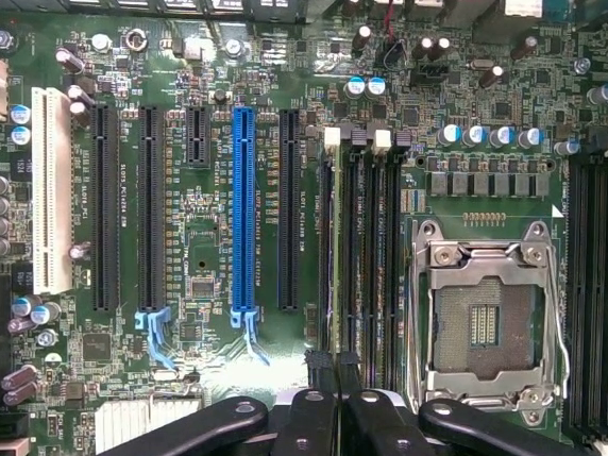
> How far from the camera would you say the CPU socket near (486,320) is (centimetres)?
19.9
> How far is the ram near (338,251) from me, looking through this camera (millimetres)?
191
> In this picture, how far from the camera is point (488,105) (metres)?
0.201
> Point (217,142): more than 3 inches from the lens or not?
yes
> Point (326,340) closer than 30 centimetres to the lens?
yes
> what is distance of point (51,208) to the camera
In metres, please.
0.177
